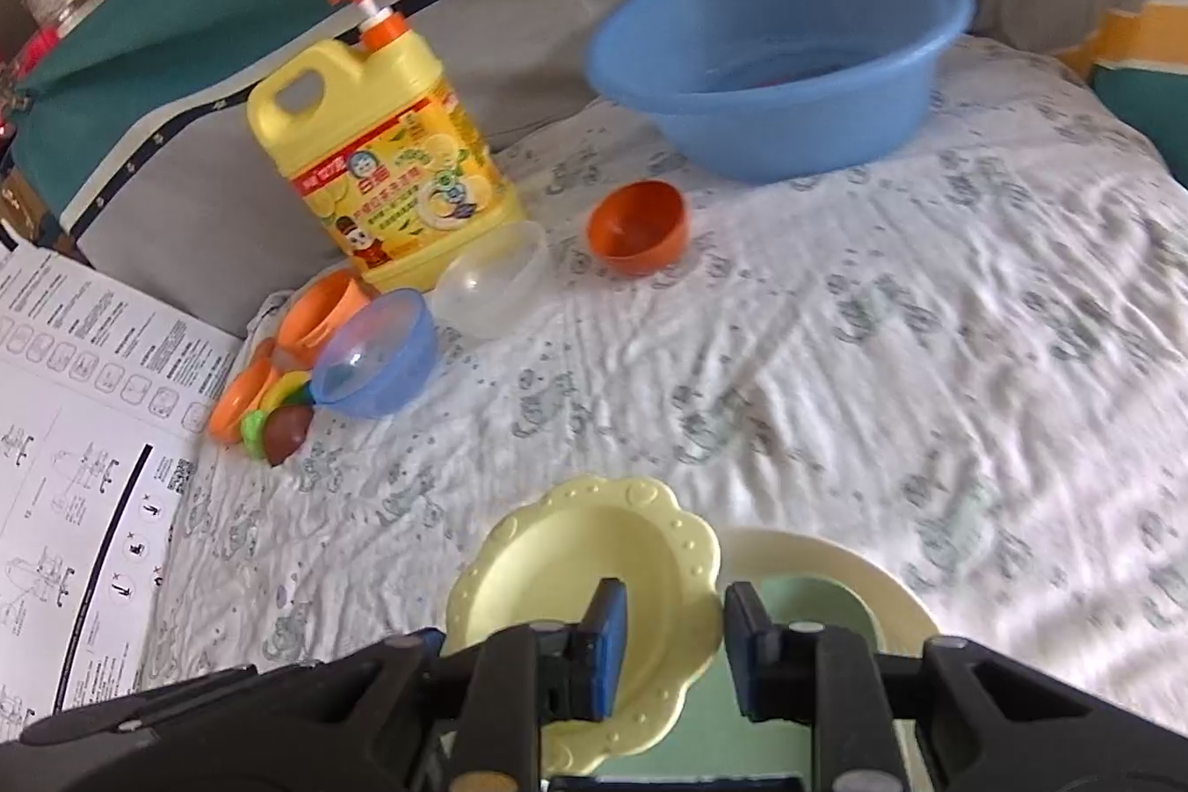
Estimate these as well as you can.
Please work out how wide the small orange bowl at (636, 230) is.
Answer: about 6.3 centimeters
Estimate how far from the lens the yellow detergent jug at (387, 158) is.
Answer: about 40.5 centimeters
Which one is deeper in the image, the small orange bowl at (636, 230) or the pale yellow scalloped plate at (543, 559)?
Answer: the small orange bowl
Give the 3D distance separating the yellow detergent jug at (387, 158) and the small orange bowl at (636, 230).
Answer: about 19.2 centimeters
